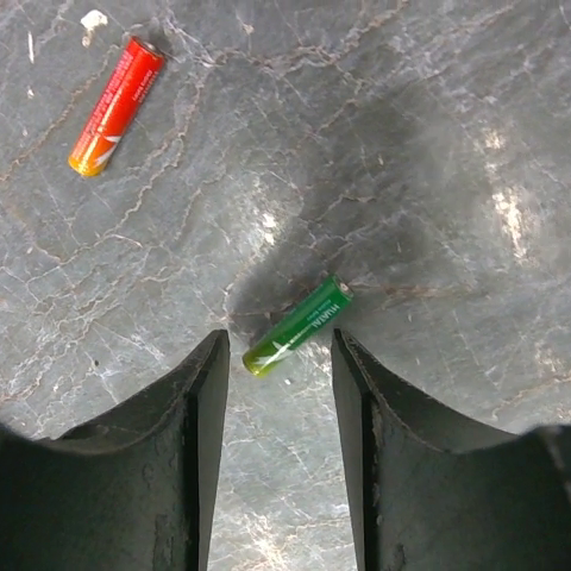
Prompt: What would the orange battery measure tip to tip in millimeters?
Response: 43

Prompt: Please report the distance between the lens and the orange battery. Use millimeters.
Response: 126

